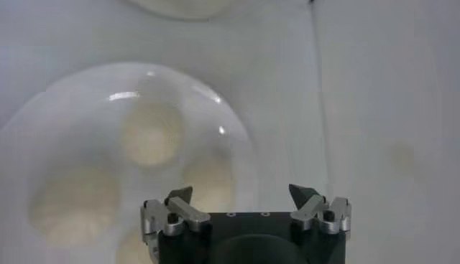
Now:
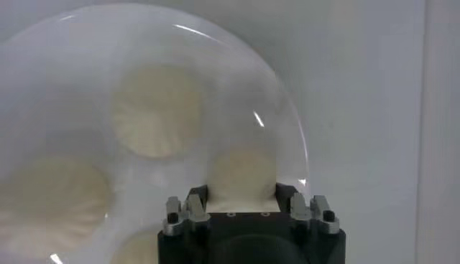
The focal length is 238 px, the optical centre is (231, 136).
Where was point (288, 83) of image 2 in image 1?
[238, 113]
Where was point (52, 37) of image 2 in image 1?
[81, 83]
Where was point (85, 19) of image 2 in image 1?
[105, 71]
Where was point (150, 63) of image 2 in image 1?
[146, 100]
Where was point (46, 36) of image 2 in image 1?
[77, 82]
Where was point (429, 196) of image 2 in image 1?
[338, 187]
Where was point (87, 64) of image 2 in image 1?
[102, 101]
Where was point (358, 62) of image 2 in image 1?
[282, 98]
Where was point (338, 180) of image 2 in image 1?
[278, 179]
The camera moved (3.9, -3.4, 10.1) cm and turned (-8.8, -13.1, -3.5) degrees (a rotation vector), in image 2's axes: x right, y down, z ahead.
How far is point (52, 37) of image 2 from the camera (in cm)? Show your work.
Match in image 1: (81, 83)
Lens distortion: small
Corrected for the turn = (81, 83) rotated by (8.8, 13.1, 3.5) degrees = (148, 44)
Disparity in x = 148 − 52 = 96 px
Pixels from centre = 148 − 231 = -83 px
Depth = (focal length × move right − pixels from centre × move ahead) ÷ disparity = (238 × 3.9 − (-83) × 10.1) ÷ 96 = (928.2 − (-838.3)) ÷ 96 = 1766.5 ÷ 96 = 18.4 cm
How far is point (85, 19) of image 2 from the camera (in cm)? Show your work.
Match in image 1: (105, 71)
Lens distortion: small
Corrected for the turn = (105, 71) rotated by (8.8, 13.1, 3.5) degrees = (168, 31)
Disparity in x = 168 − 85 = 83 px
Pixels from centre = 168 − 231 = -63 px
Depth = (focal length × move right − pixels from centre × move ahead) ÷ disparity = (238 × 3.9 − (-63) × 10.1) ÷ 83 = (928.2 − (-636.3)) ÷ 83 = 1564.5 ÷ 83 = 18.8 cm
